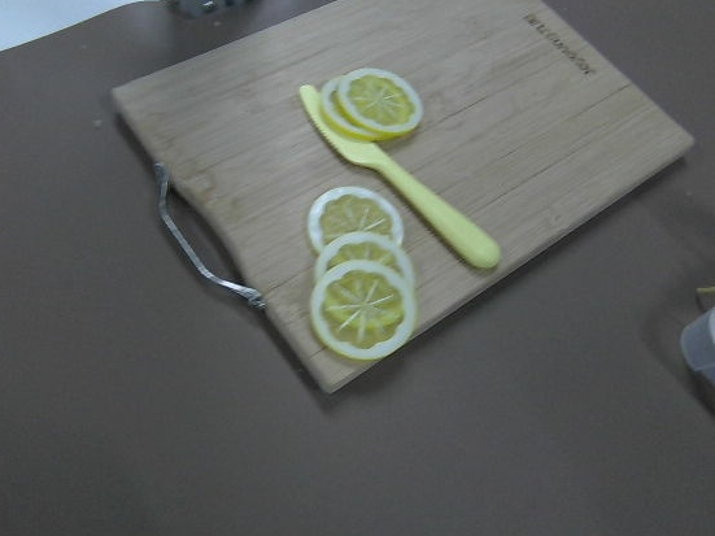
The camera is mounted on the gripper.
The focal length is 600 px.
What depth would a depth sensor at the camera report for the spot at (x=266, y=430)?

324 mm

Could you estimate how far the spot at (x=138, y=5) is from the camera?

446 mm

How far from the spot at (x=21, y=175) is the spot at (x=585, y=465)?

378 mm

Distance, the spot at (x=165, y=85) to the spot at (x=138, y=5)?

94 mm

Depth comparison between the spot at (x=313, y=122) and the spot at (x=68, y=388): which is farther?

The spot at (x=313, y=122)

What is the distance between the camera and the spot at (x=585, y=465)?

342 mm

